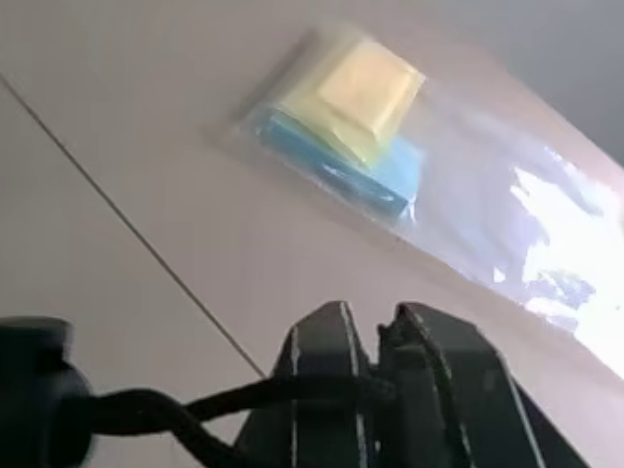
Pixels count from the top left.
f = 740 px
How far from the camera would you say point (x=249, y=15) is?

Roughly 40.1 centimeters from the viewpoint.

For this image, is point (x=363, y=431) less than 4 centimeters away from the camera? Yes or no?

No.

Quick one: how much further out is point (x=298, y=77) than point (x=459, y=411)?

Approximately 29.0 centimeters.

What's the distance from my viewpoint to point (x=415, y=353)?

Around 8.1 centimeters.

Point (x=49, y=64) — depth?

29.0 centimeters from the camera.

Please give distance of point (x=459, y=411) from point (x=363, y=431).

It's about 0.9 centimeters.

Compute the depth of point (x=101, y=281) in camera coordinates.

The depth is 23.3 centimeters.

